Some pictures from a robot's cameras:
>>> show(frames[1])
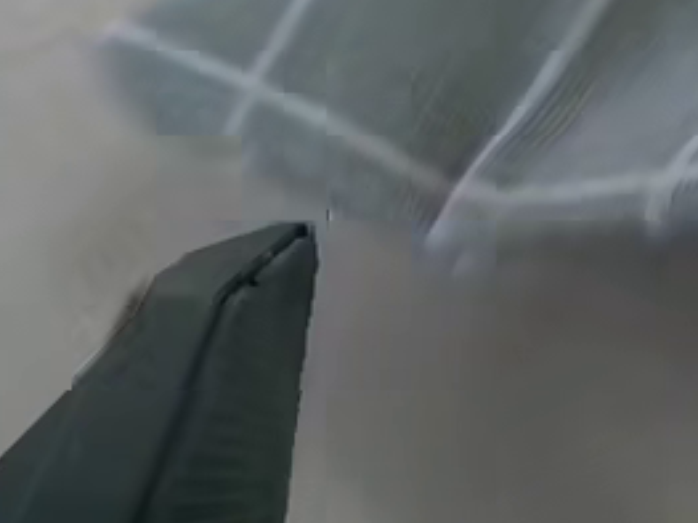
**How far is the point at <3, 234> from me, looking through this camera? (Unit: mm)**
188

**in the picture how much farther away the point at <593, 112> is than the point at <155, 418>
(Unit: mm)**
45

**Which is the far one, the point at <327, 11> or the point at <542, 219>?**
point at <327, 11>

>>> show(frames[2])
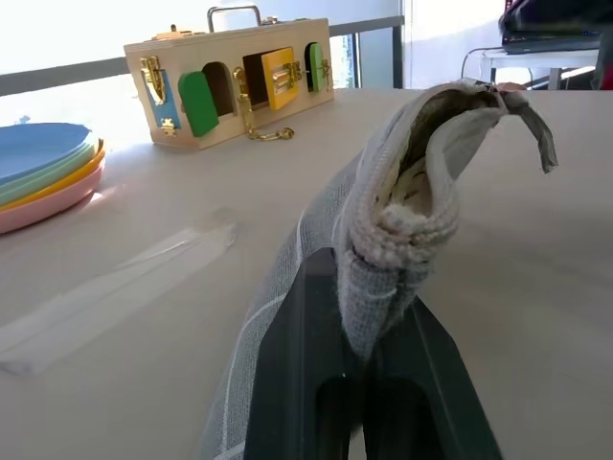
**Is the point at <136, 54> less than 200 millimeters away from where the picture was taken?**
No

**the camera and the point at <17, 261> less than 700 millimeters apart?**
Yes

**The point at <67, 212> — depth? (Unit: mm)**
348

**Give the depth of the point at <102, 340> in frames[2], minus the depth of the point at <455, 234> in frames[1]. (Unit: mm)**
69

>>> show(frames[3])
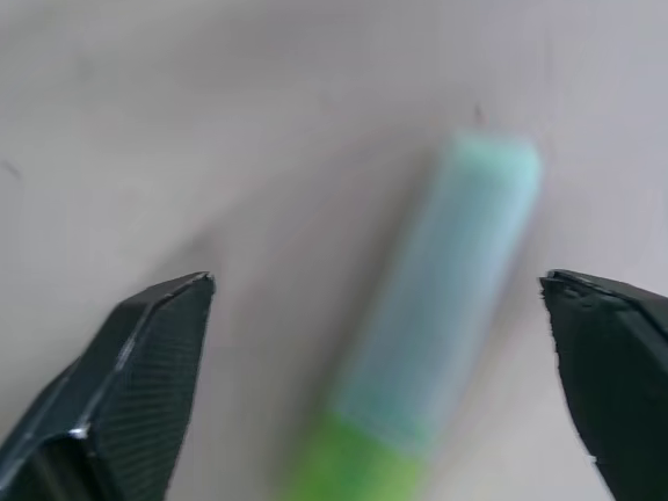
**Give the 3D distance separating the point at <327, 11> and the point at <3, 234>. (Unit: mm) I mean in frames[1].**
84

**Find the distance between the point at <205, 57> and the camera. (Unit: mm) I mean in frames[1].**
135

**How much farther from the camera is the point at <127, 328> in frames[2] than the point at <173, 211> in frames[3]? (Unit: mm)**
87

